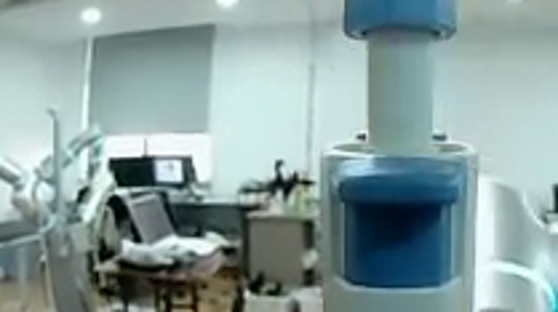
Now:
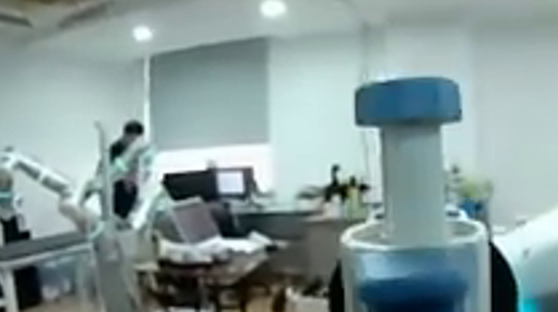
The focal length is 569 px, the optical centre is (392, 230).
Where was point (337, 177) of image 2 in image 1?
[281, 172]
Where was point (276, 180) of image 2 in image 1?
[214, 170]
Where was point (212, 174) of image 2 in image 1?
[149, 162]
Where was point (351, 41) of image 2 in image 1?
[300, 34]
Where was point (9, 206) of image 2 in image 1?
out of view
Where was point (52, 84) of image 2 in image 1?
out of view
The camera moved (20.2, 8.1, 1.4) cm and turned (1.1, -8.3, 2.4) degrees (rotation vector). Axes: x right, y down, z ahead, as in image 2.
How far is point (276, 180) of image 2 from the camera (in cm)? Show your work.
Match in image 1: (214, 170)
Lens distortion: too large to triangulate
Estimated depth ≈ 569.9 cm
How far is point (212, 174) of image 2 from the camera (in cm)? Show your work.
Match in image 1: (149, 162)
Lens distortion: too large to triangulate
Estimated depth ≈ 568.9 cm
